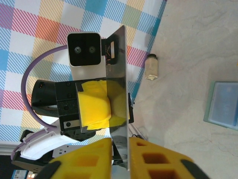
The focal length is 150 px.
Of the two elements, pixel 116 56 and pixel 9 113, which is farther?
pixel 9 113

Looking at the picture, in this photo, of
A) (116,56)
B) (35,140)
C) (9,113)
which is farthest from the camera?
(9,113)

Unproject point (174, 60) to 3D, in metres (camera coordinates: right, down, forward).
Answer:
(0.206, -0.106, 0.526)

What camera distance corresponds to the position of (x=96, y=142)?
0.083 metres

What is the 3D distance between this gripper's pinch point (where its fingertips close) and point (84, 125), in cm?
5.1

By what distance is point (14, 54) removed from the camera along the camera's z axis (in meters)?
0.622

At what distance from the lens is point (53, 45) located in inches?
25.76

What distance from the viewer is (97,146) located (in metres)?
0.078

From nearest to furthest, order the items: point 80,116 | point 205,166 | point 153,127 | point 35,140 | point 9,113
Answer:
point 80,116 → point 205,166 → point 35,140 → point 153,127 → point 9,113

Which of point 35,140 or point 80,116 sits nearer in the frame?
point 80,116

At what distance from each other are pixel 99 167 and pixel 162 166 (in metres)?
0.025

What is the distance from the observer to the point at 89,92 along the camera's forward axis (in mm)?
139

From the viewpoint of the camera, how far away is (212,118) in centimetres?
34.5

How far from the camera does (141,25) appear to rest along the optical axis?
738 mm

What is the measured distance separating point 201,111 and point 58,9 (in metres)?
0.665

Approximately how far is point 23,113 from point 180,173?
2.654 feet

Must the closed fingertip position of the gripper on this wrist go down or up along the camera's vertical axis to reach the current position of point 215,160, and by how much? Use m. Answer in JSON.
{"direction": "down", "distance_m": 0.124}

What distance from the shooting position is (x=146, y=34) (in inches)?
29.82

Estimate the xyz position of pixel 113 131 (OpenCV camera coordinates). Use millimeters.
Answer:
(-3, 34, 119)

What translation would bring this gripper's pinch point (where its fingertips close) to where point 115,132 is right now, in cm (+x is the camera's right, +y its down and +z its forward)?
(-0.3, -0.2, 2.3)

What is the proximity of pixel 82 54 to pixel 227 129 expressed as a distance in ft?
1.110

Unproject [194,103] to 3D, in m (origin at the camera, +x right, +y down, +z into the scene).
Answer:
(0.217, 0.038, 0.408)

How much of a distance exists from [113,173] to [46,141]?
434 mm

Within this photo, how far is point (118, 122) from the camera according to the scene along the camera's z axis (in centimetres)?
10.5

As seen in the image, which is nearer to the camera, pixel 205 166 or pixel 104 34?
pixel 205 166

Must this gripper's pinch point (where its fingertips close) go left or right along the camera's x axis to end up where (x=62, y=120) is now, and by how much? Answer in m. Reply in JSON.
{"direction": "left", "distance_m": 0.074}

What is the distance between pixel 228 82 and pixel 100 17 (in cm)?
57.7
